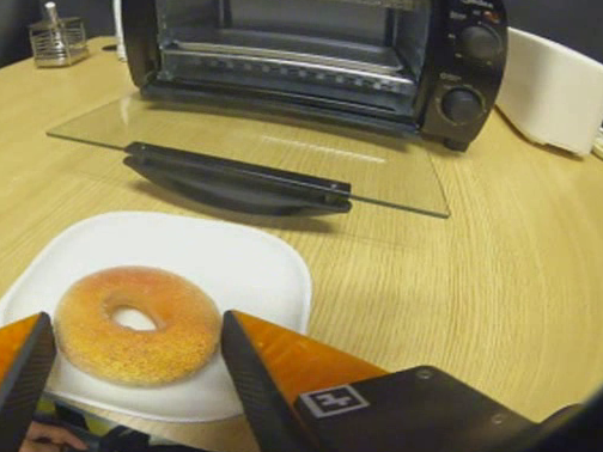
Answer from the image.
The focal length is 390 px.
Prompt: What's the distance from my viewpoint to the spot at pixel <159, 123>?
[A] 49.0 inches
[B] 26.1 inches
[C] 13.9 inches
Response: [C]

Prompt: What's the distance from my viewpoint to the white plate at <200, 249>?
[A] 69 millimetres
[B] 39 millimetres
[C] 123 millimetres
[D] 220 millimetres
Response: [D]

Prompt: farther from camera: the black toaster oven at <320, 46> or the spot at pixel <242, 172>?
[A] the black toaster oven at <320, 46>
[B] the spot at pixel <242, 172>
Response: [A]

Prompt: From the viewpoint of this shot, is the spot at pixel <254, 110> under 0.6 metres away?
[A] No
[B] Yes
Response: [B]

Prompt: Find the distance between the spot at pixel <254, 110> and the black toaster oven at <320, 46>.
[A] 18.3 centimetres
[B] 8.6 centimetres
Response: [A]

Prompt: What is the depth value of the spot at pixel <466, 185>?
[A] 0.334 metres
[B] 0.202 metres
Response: [A]

